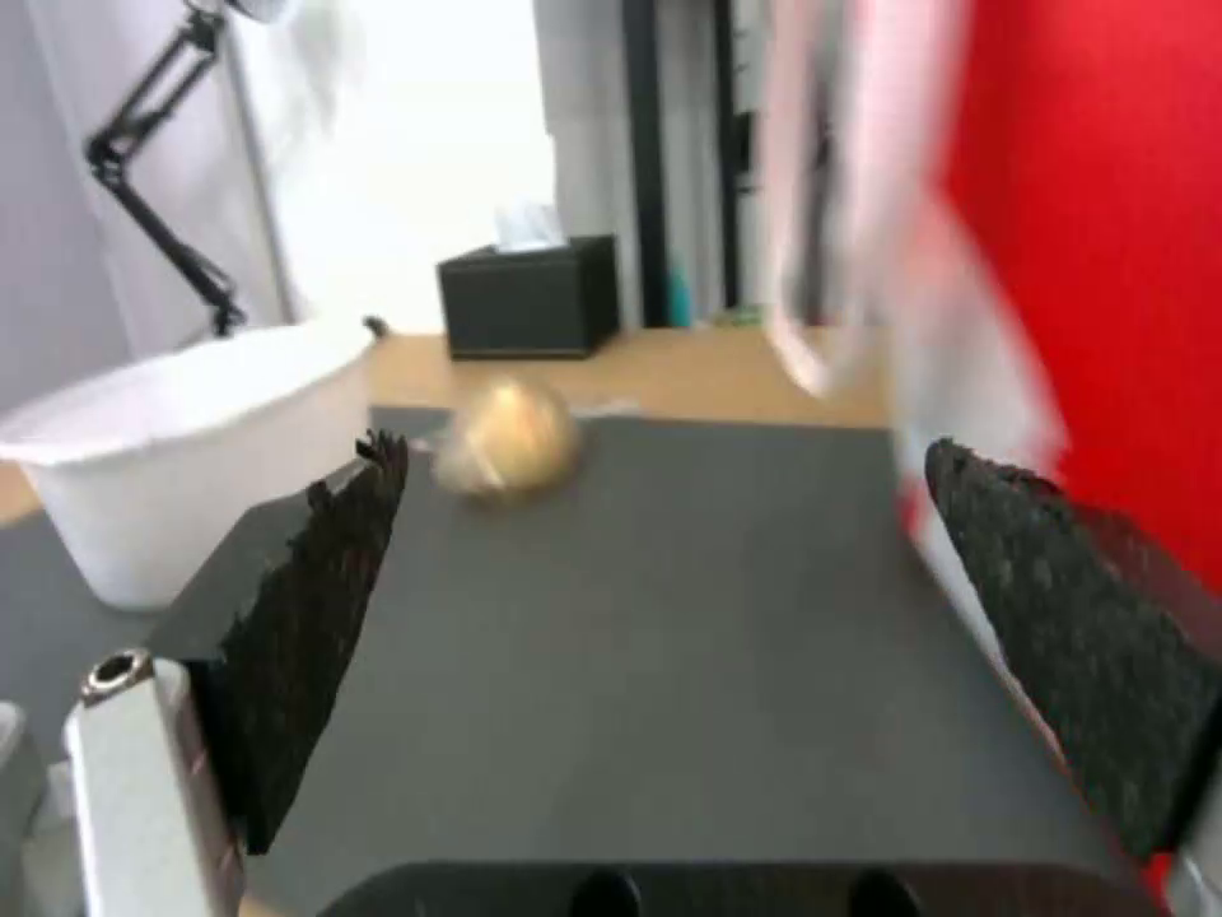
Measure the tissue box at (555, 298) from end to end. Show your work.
Actual size ≈ 22.1 cm
Opposite edges: (445, 305), (618, 295)
Apparent size = sqrt((618 - 445)^2 + (305 - 295)^2) = 173 px
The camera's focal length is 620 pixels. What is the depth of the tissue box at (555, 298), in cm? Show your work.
Depth = focal length * actual size / apparent size = 620 * 22.1 / 173 = 79.2 cm
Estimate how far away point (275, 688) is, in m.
0.081
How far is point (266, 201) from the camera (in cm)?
103.2
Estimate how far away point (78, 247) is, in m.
1.110
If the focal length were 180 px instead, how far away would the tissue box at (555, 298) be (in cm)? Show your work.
Depth = focal length * actual size / apparent size = 180 * 22.1 / 173 = 23.0 cm
